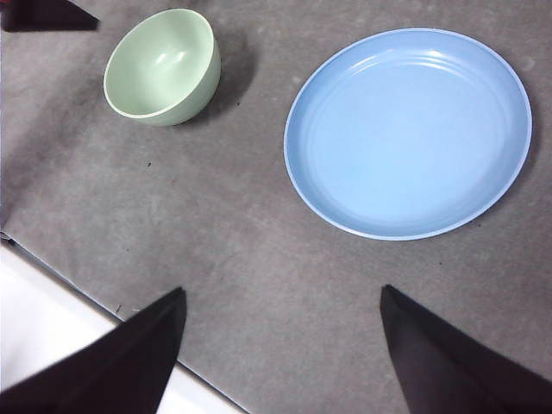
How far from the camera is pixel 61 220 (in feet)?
1.505

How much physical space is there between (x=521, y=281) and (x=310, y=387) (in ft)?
0.584

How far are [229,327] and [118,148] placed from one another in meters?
0.261

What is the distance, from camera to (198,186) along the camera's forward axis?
41.0cm

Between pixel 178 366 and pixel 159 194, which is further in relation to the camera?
pixel 159 194

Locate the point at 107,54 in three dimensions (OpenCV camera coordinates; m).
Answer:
(-0.241, -0.208, 0.537)

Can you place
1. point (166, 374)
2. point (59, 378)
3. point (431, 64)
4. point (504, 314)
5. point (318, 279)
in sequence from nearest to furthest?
point (59, 378) → point (166, 374) → point (504, 314) → point (318, 279) → point (431, 64)

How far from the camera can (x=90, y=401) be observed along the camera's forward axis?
72mm

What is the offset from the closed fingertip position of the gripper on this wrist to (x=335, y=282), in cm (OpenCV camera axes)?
(4.4, 3.6, 20.8)

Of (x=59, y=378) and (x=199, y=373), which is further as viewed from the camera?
(x=199, y=373)

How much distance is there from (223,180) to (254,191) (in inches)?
1.50

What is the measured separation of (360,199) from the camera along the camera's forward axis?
342 millimetres

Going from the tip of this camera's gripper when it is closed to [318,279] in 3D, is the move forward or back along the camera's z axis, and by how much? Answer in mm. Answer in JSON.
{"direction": "forward", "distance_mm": 214}

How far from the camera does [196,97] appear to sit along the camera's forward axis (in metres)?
0.403

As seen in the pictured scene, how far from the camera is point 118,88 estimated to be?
1.448ft

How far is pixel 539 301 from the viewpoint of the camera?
10.97 inches

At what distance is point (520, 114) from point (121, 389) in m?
0.330

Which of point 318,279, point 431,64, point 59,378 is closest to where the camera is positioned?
point 59,378

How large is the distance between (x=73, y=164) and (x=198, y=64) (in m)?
0.199

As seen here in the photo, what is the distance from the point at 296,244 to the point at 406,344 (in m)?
0.254

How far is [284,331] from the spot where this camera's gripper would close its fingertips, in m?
0.222

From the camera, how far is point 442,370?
0.083 meters

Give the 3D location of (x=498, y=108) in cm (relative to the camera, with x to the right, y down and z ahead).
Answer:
(17.8, -8.1, 32.3)

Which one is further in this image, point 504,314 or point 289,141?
point 289,141

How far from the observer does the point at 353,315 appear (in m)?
0.318

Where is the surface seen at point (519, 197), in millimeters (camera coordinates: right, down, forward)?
(185, -7, 306)

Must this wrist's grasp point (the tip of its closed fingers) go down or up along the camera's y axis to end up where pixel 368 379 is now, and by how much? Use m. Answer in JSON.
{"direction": "down", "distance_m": 0.103}
